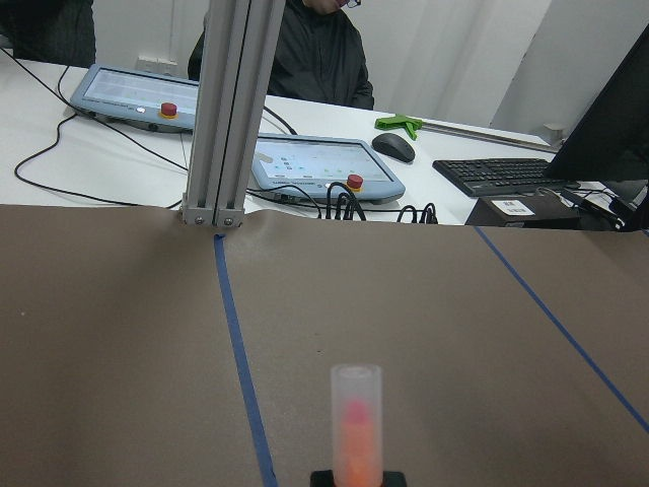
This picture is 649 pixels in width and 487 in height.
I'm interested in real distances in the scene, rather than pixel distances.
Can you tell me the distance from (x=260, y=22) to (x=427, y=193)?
658 mm

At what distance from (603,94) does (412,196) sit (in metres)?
0.377

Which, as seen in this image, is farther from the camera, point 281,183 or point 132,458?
point 281,183

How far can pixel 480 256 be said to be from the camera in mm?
658

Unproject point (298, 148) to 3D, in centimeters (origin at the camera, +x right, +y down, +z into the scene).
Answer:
(-5.2, -19.5, 94.8)

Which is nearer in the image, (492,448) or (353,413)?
(353,413)

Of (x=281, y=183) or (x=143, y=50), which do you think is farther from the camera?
(x=143, y=50)

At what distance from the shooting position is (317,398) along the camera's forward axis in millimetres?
401

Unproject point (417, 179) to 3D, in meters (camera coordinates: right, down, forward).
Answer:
(0.207, -0.149, 1.054)

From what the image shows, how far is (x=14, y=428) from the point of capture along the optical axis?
1.036 feet

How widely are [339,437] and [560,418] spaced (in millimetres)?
352

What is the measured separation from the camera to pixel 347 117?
1.239m

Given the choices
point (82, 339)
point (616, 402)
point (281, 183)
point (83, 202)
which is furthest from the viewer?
point (281, 183)

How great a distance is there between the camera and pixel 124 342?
1.287 ft

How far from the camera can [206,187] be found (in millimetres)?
508

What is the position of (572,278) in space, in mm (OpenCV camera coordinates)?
(358, 48, 680)

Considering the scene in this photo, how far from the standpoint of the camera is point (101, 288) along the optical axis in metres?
0.431

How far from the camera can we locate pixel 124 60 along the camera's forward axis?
217.2cm

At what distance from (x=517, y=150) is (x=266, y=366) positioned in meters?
1.231

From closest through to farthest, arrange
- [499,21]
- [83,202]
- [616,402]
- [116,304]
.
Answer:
[116,304], [616,402], [83,202], [499,21]

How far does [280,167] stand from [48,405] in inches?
23.58

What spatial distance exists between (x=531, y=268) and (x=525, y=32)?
5.700ft

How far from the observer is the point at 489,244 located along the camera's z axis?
693 millimetres
